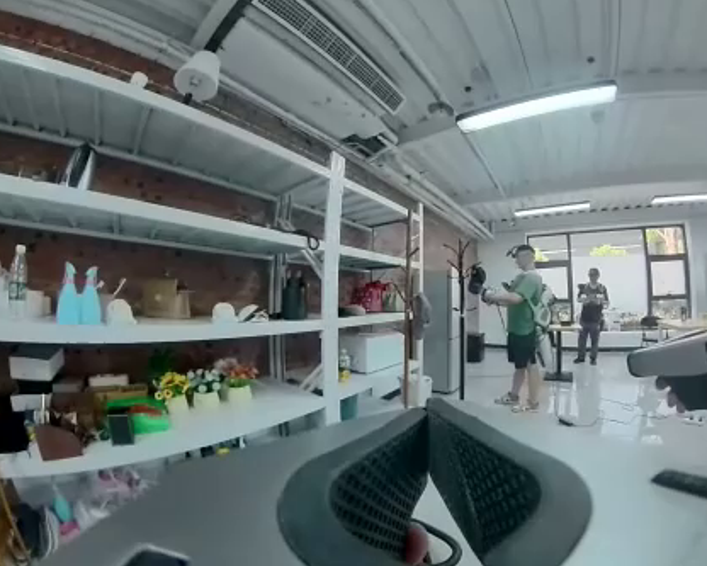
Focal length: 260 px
Depth to the spot at (390,90), please. (Unit: meters) A rough figure will do. ~1.6 m
How far away from the viewer does the spot at (203,291) sit? (Unit: meters) A rough figure will do. ~1.6 m
Which has the larger distance to the camera, the spot at (653,262) or the spot at (226,99)? the spot at (653,262)
